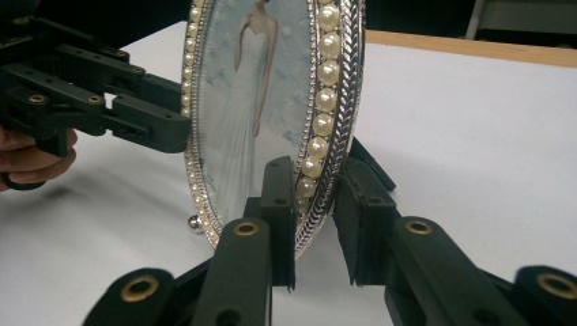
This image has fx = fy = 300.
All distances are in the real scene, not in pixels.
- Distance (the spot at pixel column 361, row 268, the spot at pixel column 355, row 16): 6.9 cm.
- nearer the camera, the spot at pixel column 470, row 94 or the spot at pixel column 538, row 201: The spot at pixel column 538, row 201.
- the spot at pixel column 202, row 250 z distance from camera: 18.9 cm.
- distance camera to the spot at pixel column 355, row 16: 8.2 cm.
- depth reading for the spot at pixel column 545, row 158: 21.5 cm.
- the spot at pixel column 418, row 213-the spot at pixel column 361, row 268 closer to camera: The spot at pixel column 361, row 268.
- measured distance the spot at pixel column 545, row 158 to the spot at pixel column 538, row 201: 4.8 cm.
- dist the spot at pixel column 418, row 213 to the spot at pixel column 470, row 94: 16.4 cm.
